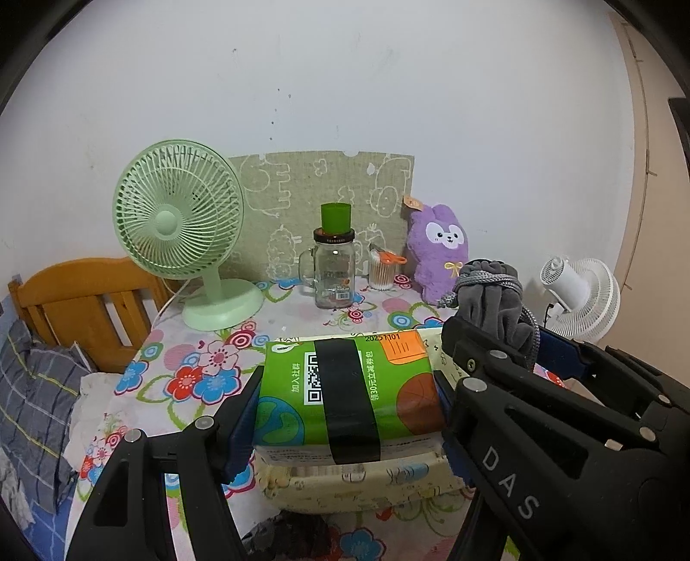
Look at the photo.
How far is point column 211, row 316 from me, looking through this camera? Measure in centimetres. Reply in plain English.
=> Maybe 43 cm.
Say which is nearer to the lens: point column 382, row 413 or the cream fabric basket at column 357, row 492. Reply in plain English.
=> Point column 382, row 413 is closest.
In this image, which is closer: point column 530, row 307 or the green cup at column 337, row 218? Reply in plain English.
=> The green cup at column 337, row 218 is nearer.
Please determine how far apart the green cup at column 337, row 218 and point column 530, row 307 are. Measure in centimetres. Reply in plain English.
=> About 77 cm apart.
Point column 170, row 269 nearer to the lens than point column 517, row 468? (yes/no)
=> no
Estimate the distance from the camera to point column 326, row 159. Measure in centimetres. Reply in plain English.
=> Close to 48 cm.
